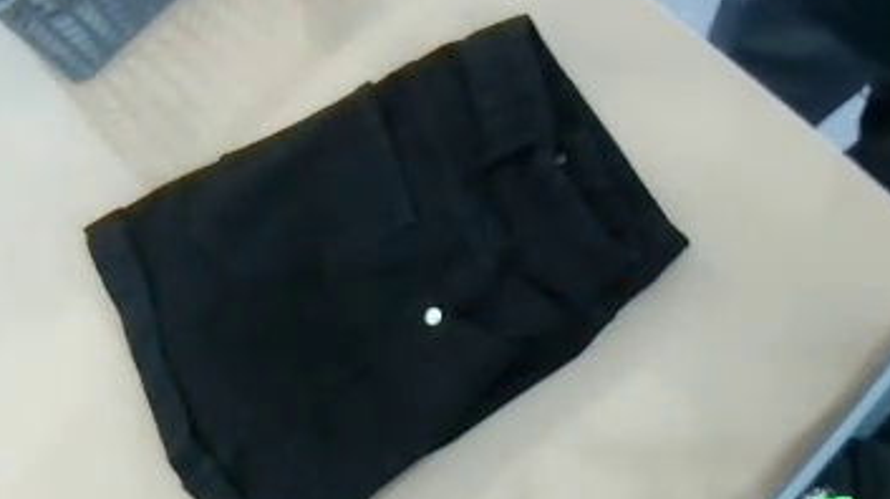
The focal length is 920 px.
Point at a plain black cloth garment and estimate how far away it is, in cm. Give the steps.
Location: (341, 293)
Edges: (155, 407), (607, 136)
Size in the image = √((607 − 155)² + (407 − 136)²) = 527 px
Real size ≈ 32.4 cm
Distance = focal length × real size / size in the image = 920 × 32.4 / 527 = 56.6 cm
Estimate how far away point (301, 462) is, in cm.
49.8
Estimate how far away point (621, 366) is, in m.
0.55
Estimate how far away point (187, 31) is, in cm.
61.3
